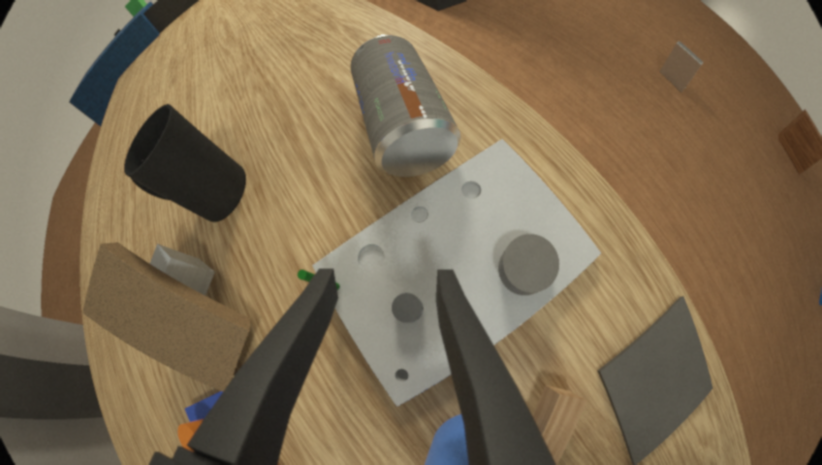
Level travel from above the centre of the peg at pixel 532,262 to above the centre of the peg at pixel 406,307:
85 mm
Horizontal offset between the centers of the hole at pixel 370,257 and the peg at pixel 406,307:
47 mm
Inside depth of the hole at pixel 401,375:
9 mm
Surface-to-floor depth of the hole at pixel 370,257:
3 mm
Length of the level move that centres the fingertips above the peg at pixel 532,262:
82 mm
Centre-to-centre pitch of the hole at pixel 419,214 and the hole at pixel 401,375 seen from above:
117 mm
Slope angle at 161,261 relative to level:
0 deg
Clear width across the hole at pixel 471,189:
15 mm
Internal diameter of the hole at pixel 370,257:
21 mm
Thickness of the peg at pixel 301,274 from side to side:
6 mm
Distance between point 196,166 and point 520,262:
264 mm
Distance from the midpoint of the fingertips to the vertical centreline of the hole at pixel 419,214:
63 mm
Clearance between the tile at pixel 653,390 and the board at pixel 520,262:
71 mm
